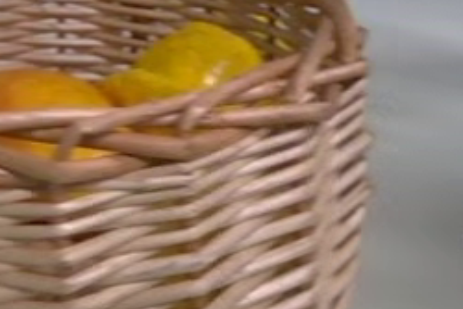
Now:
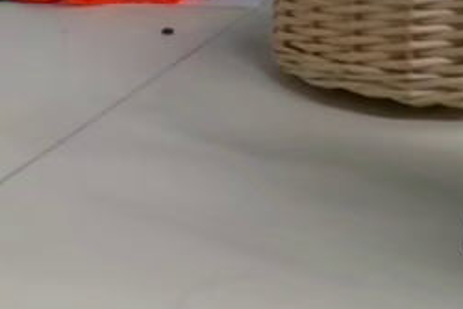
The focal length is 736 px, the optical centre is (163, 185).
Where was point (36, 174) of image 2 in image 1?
hidden
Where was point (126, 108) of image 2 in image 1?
hidden
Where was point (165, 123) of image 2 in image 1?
hidden
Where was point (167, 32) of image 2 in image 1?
out of view
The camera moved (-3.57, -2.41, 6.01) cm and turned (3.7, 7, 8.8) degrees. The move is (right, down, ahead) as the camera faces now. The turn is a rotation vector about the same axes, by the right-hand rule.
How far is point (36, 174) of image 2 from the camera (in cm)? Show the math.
Match in image 1: hidden, so can't triangulate
Estimated depth ~ 38.0 cm
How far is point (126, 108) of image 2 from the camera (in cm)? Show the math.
Match in image 1: hidden, so can't triangulate
Estimated depth ~ 46.0 cm
